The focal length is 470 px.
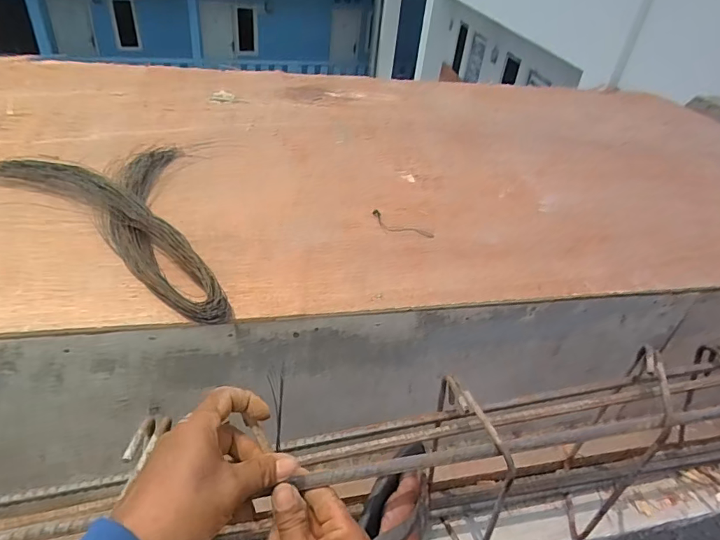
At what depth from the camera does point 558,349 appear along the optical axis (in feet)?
2.066

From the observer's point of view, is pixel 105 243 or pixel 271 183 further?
pixel 271 183

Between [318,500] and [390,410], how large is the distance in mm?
276

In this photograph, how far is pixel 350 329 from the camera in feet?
1.749

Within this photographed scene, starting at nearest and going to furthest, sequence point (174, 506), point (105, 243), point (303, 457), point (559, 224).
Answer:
point (174, 506)
point (303, 457)
point (105, 243)
point (559, 224)

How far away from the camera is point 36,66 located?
1065 millimetres

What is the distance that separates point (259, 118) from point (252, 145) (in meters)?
0.162

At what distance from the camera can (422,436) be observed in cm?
50.1

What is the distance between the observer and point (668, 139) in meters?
1.062

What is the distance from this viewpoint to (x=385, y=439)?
1.625 feet

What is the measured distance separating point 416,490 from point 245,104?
0.810 meters

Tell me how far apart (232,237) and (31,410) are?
0.926 ft

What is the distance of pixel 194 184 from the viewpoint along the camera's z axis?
0.677 metres

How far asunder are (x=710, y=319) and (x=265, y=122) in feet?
2.674

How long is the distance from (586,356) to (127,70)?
1134 millimetres

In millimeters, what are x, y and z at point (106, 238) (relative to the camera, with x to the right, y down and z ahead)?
(-299, -37, 564)

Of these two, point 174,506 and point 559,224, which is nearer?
point 174,506

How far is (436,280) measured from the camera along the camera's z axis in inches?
22.58

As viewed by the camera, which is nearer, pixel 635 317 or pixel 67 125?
pixel 635 317

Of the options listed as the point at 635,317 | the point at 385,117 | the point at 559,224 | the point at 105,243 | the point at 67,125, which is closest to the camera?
the point at 105,243

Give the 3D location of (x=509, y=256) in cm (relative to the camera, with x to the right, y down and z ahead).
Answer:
(20.1, -1.8, 62.4)

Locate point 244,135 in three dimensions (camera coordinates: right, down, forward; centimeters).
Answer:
(-20.4, -23.9, 84.1)

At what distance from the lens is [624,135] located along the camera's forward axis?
1.047 m
